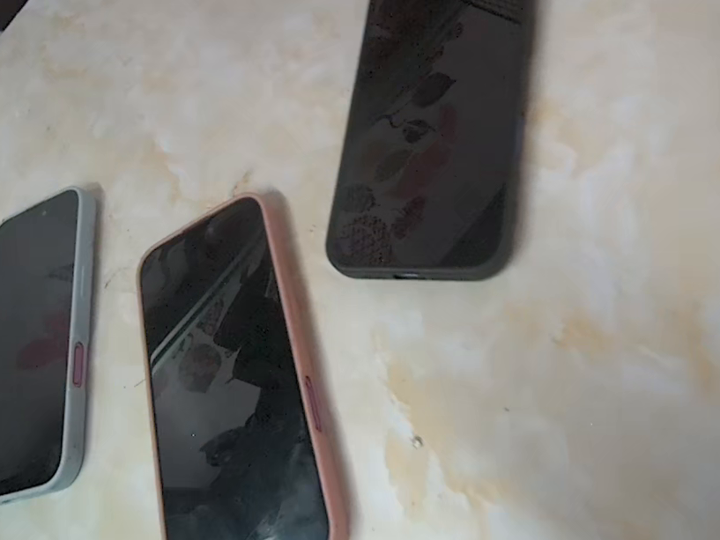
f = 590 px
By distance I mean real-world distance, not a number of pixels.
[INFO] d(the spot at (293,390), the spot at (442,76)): 133 mm
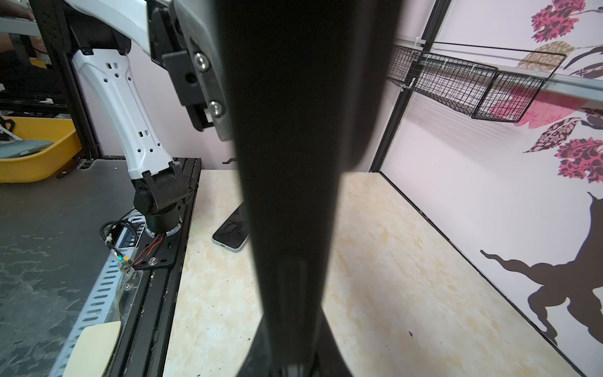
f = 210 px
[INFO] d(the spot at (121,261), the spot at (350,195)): 617 mm
